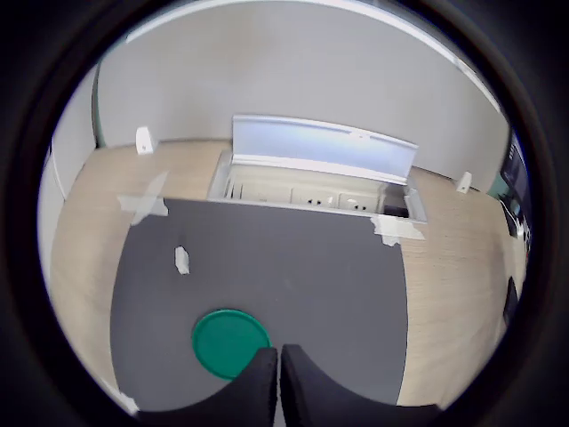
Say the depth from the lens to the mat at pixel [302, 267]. 29.4 cm
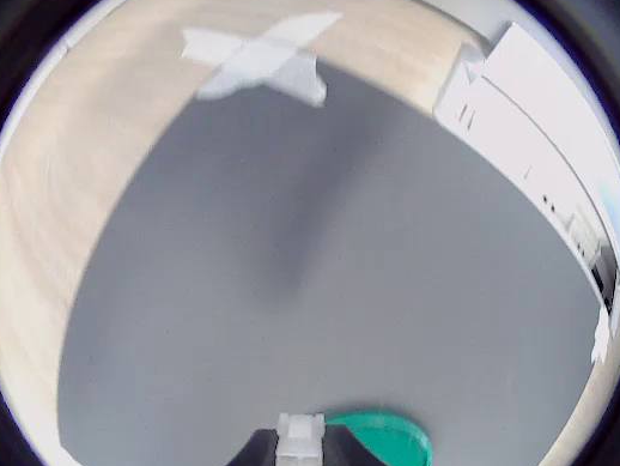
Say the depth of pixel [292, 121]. 15.5 cm
